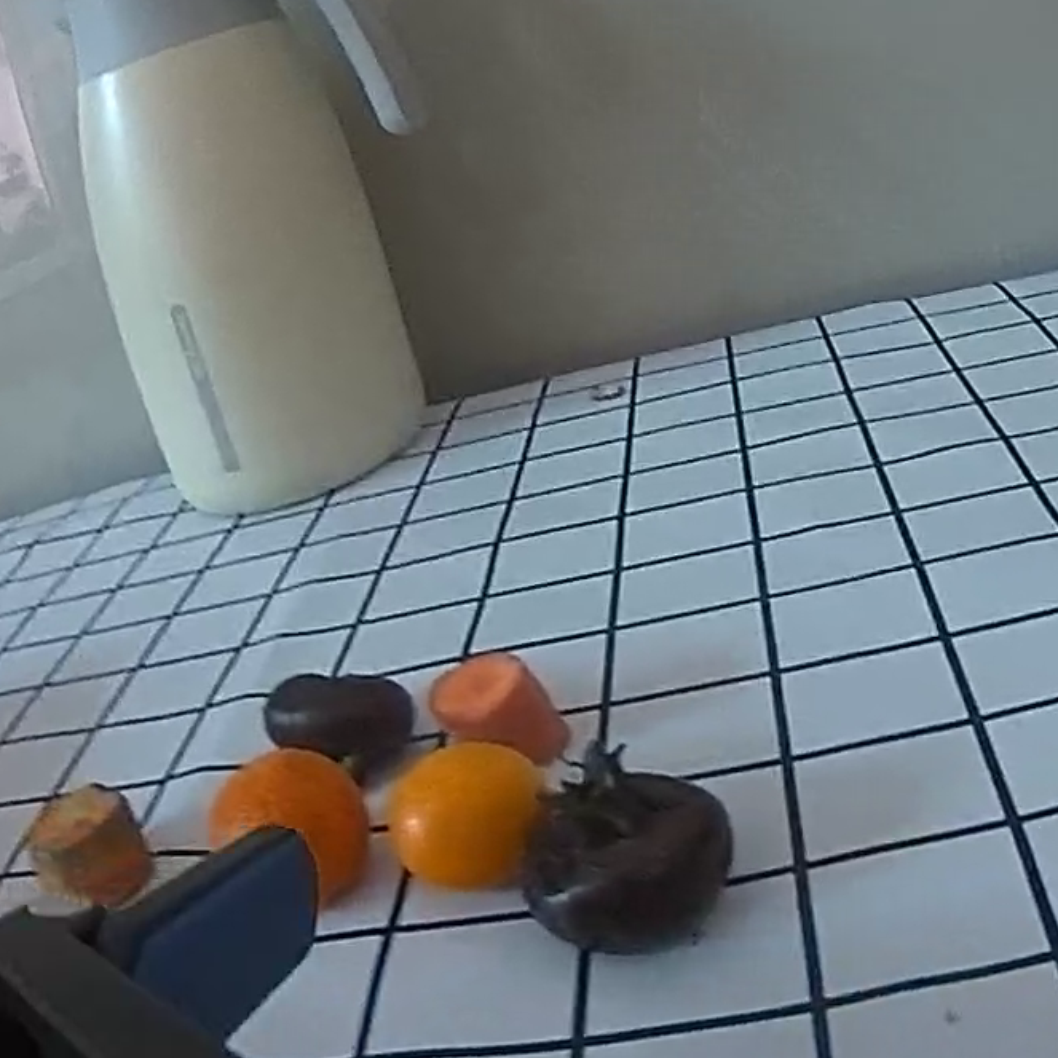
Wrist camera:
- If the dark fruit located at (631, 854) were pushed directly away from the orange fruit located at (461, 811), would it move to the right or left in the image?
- Right
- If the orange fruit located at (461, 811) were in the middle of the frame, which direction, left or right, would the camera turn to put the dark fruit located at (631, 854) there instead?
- Right
